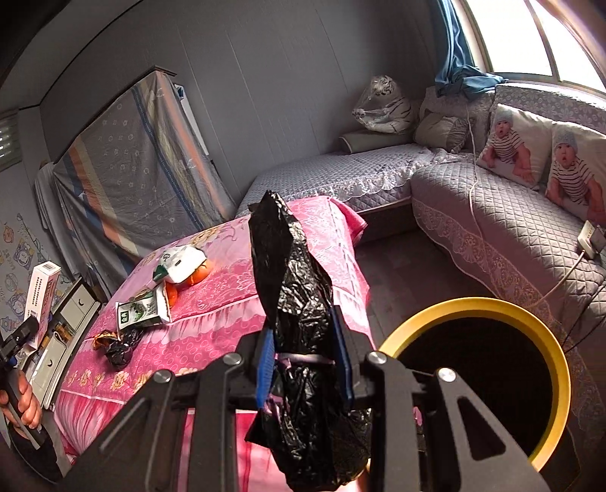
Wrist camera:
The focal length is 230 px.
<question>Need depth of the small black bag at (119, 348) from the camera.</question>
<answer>29.2 centimeters</answer>
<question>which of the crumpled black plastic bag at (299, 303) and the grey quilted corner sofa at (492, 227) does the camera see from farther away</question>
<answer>the grey quilted corner sofa</answer>
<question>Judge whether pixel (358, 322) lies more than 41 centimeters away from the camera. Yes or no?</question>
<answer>no</answer>
